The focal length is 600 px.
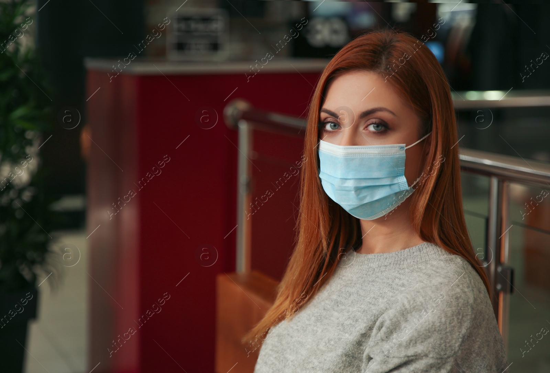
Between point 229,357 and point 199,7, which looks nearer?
point 229,357

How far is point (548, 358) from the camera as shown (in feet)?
9.07

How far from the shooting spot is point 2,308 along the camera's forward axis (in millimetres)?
2773

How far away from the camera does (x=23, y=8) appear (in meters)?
2.78

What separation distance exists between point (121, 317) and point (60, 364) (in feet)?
2.72

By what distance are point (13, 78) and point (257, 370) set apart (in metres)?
2.14

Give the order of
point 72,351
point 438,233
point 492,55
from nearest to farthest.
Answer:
1. point 438,233
2. point 72,351
3. point 492,55

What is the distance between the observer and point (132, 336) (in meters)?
2.64

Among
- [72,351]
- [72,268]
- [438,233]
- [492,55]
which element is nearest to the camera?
[438,233]

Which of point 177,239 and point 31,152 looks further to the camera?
point 31,152

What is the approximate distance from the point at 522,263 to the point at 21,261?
2.64 metres

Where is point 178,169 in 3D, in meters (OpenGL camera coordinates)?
(-0.41, 0.07, -2.55)

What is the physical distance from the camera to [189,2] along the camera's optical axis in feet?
17.5

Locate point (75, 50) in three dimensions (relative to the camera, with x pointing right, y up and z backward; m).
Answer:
(-1.61, 1.10, -4.87)

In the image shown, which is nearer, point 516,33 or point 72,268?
point 72,268

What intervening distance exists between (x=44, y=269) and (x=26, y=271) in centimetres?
13

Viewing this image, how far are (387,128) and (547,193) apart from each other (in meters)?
2.51

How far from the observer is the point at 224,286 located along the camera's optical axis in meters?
2.40

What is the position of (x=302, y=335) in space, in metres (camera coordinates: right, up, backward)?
(0.05, -0.29, -1.17)

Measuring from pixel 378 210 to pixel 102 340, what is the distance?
2.30 metres

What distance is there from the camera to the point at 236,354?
2291 millimetres

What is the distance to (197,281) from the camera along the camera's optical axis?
2.63 meters

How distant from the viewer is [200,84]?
255 cm
